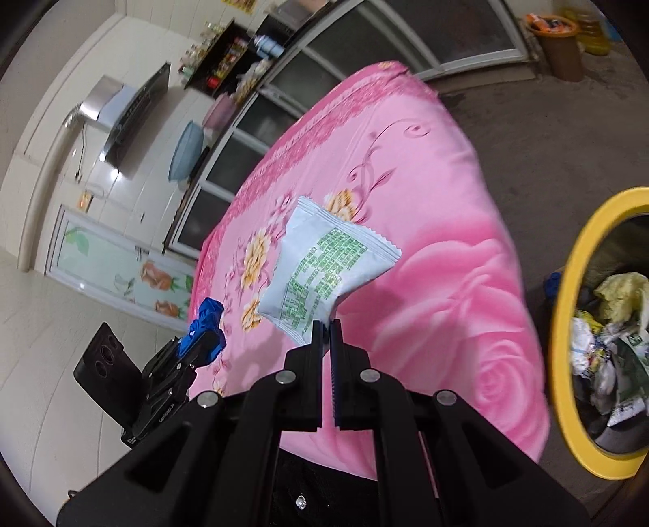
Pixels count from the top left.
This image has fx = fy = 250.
How far is the spot at pixel (x=319, y=285) away from the spot at pixel (x=363, y=472), in inches?
Answer:
It's about 8.1 in.
Kindly provide the distance between the spot at pixel (x=336, y=158) and the spot at pixel (x=168, y=296). I need it in inches.
Answer:
~91.6 in
Compute the depth of the spot at pixel (x=336, y=158) in camera coordinates. I need it in inches.
Answer:
It's about 17.1 in away.
Depth to the spot at pixel (x=338, y=390), please. I need it in inches.
Answer:
3.0 in or so.
Can you tell me which is farther away, the spot at pixel (x=319, y=285) or the spot at pixel (x=363, y=472)?
Answer:
The spot at pixel (x=363, y=472) lies farther out.
Report the depth value at the spot at pixel (x=234, y=103). I need it in inches.
Answer:
Roughly 65.7 in from the viewpoint.
Where along the depth axis is the spot at pixel (x=259, y=391), counting from the camera, in inches?
Answer:
Roughly 2.8 in.
The spot at pixel (x=234, y=103) from the spot at pixel (x=338, y=390), distance, in inches?
Answer:
I'd say 88.2 in.
